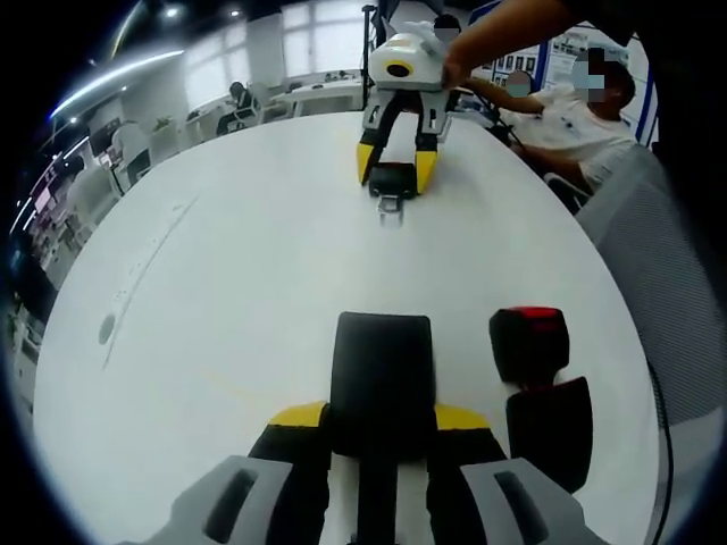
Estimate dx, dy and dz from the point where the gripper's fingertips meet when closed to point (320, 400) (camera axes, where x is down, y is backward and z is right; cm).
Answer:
(0.3, -1.1, -3.3)

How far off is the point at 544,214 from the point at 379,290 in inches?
9.99

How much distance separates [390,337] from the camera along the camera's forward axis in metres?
0.115

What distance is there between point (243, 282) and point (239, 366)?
7.2 cm

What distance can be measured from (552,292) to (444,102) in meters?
0.229

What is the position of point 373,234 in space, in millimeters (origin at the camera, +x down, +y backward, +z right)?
(-51, -208, 0)

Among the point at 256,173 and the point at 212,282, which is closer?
the point at 212,282

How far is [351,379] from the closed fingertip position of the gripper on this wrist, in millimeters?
26

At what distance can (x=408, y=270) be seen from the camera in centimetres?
18.3

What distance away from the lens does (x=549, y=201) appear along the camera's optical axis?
0.271 metres

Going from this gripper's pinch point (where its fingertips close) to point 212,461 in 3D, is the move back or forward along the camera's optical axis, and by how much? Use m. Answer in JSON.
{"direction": "back", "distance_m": 0.023}

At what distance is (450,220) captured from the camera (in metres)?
0.223

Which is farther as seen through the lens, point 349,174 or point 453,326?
point 349,174

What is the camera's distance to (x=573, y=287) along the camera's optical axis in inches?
6.93

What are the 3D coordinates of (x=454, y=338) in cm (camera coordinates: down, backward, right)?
(3.0, -14.9, 5.3)

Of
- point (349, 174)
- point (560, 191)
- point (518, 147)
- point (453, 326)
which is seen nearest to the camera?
point (453, 326)

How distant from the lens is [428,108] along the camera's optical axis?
209 mm

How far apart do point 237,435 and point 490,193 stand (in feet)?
1.134

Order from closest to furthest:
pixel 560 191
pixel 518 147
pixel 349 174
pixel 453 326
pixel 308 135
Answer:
pixel 453 326 < pixel 349 174 < pixel 308 135 < pixel 560 191 < pixel 518 147

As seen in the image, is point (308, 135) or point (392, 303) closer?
point (392, 303)

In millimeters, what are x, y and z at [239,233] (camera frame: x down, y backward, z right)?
(-60, -213, -136)

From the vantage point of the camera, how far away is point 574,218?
25.3 centimetres

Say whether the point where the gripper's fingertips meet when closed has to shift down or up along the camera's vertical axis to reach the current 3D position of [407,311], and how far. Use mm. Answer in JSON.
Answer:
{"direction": "up", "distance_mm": 45}

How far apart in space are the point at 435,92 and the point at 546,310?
254 millimetres

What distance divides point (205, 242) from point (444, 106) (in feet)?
0.990

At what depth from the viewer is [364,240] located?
0.666ft

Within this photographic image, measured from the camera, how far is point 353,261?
0.616ft
